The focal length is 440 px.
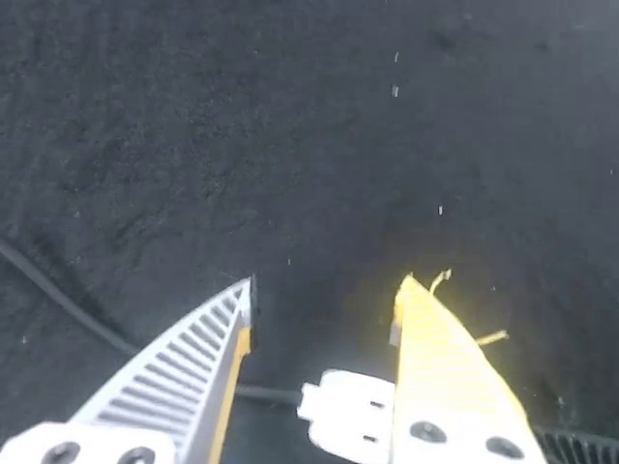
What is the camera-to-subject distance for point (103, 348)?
0.160 metres

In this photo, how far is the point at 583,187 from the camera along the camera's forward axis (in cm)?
25.2

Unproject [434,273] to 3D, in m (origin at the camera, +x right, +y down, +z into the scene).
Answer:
(0.064, 0.022, 0.208)

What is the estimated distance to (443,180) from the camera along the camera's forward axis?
0.226 m

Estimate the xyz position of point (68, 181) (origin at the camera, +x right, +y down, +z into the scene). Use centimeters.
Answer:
(-9.0, -1.8, 17.3)

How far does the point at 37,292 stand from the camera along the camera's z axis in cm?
15.9

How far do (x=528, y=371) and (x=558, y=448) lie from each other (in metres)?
0.068

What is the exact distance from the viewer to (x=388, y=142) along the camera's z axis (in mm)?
223

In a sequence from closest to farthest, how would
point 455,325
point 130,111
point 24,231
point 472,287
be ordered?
point 455,325, point 24,231, point 130,111, point 472,287

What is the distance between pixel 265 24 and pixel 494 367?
199mm

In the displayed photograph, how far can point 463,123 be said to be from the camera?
0.790ft

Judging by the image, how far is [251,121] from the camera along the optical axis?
20.6 centimetres

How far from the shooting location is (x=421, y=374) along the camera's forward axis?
0.288ft

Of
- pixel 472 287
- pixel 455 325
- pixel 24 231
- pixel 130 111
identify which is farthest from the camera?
pixel 472 287

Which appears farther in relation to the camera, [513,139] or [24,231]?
[513,139]

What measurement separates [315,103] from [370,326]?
110 mm

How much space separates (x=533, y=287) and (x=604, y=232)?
2.55 inches

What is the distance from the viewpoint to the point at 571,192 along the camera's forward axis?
0.248 m

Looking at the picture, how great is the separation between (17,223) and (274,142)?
0.356 ft

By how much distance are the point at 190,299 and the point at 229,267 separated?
2.0cm

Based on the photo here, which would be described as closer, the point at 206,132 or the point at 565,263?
the point at 206,132

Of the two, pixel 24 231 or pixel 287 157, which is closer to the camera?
pixel 24 231

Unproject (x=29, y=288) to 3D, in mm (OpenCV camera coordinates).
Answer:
(-97, 22, 159)
